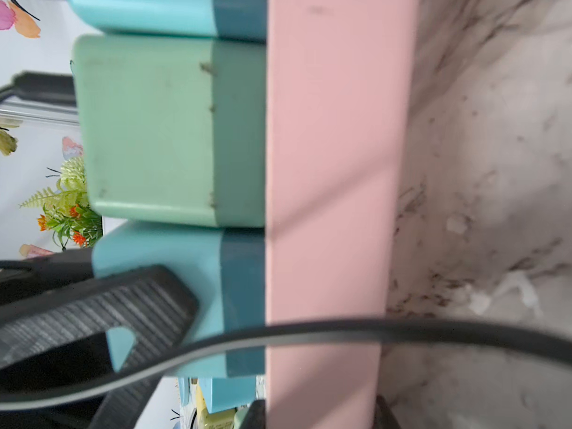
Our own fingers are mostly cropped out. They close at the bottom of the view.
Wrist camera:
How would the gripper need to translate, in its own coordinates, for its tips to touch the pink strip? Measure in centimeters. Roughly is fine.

0 cm to the right, 10 cm up, 0 cm back

